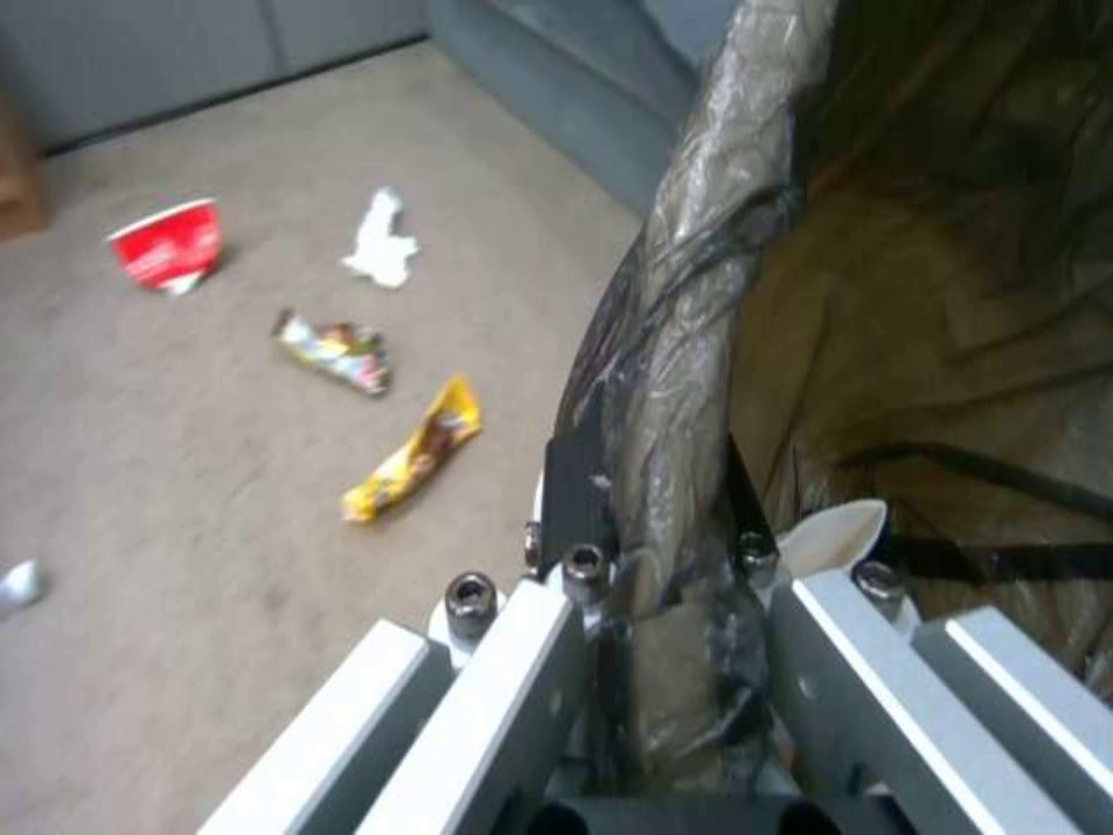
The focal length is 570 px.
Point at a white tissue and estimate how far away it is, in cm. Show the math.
Position in the image: (379, 241)
Opposite edges: (359, 224), (417, 252)
Size in the image = √((417 - 359)² + (252 - 224)²) = 64 px
True size ≈ 10.9 cm
Depth = focal length · true size / size in the image = 570 · 10.9 / 64 = 97.1 cm
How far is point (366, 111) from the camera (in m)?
1.363
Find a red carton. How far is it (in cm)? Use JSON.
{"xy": [168, 245], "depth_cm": 96.2}
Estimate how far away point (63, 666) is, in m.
0.595
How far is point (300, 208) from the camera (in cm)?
111.3
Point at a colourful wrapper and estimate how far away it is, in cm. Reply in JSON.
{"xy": [336, 347], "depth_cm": 82.9}
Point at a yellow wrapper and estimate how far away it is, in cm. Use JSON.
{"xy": [415, 452], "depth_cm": 70.1}
